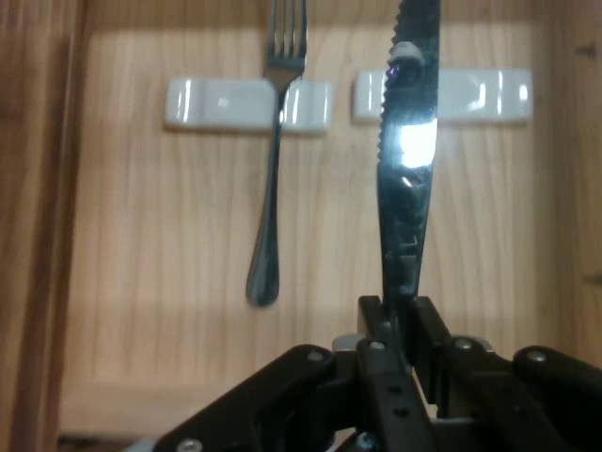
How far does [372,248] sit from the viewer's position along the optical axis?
0.379 meters

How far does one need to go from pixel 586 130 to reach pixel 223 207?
23.2cm

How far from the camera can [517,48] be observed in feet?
1.289

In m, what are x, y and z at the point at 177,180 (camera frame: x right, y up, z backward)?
(-0.087, 0.032, -0.399)

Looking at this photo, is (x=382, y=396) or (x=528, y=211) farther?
(x=528, y=211)

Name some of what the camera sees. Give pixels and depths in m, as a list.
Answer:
- fork (273,189): 0.391 m
- table knife (408,160): 0.171 m

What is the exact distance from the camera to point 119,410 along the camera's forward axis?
37.3 cm

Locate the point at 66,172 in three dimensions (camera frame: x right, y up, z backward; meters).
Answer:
(-0.159, 0.036, -0.388)

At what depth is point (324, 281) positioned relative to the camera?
0.379m

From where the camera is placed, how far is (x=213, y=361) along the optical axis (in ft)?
1.235

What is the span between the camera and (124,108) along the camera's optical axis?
40.9 cm

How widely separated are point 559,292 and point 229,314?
0.698 feet

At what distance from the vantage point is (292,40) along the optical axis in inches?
15.86

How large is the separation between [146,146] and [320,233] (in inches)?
5.44

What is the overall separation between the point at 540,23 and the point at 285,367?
1.173ft

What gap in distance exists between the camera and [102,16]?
1.377 ft

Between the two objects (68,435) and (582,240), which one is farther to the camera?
(68,435)

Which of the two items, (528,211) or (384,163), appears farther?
(528,211)
